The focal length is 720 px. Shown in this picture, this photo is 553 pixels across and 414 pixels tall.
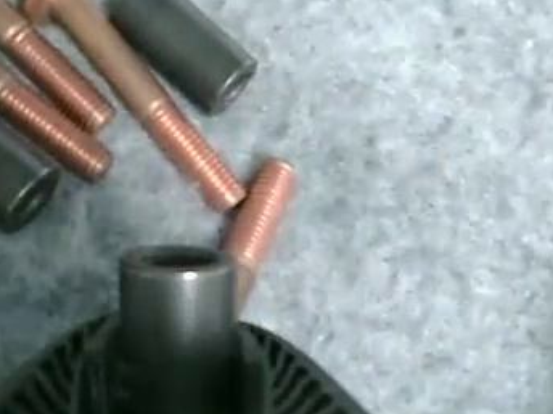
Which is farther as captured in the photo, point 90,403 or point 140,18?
point 140,18

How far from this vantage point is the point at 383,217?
0.18 m

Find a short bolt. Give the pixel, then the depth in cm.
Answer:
(254, 223), 16.0 cm

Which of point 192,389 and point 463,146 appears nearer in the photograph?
point 192,389

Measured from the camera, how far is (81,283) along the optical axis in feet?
0.49

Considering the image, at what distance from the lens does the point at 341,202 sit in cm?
17.6

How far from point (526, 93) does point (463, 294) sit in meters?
0.06

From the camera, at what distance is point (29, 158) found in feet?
0.47

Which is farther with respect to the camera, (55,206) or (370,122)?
(370,122)

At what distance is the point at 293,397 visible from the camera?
0.11 m

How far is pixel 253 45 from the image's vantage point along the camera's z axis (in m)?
0.18

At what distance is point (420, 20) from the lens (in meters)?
0.20

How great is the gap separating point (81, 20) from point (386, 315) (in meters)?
0.10

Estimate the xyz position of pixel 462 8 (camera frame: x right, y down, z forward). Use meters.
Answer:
(0.052, -0.056, 0.209)

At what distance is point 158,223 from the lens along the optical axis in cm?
16.1

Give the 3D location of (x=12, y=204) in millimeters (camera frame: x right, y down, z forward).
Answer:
(-52, 0, 138)
